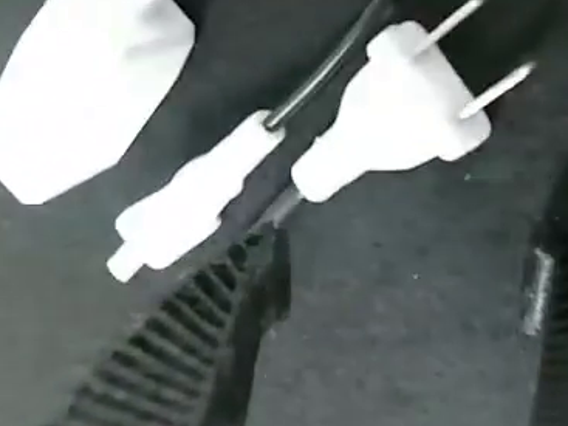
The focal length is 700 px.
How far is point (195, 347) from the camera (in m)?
0.098
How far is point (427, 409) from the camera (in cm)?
14.5
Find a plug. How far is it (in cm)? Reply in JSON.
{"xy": [177, 217], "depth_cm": 14.0}
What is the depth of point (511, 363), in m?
0.131
